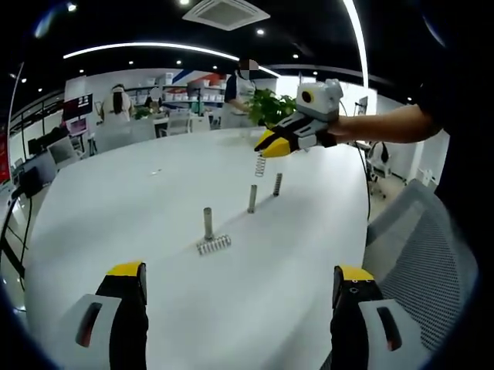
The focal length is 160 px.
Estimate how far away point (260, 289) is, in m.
0.180
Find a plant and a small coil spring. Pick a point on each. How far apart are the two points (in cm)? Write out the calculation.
Plant: pixel (270, 109), depth ≈ 79.0 cm
Small coil spring: pixel (221, 242), depth ≈ 24.6 cm
Offset across the image ≈ 54.4 cm
Depth offset = 79.0 − 24.6 = 54.4 cm
Distance = √(offset across the image² + depth offset²) = √(54.4² + 54.4²) = 76.9 cm
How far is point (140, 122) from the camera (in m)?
0.907
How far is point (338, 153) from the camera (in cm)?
99.7
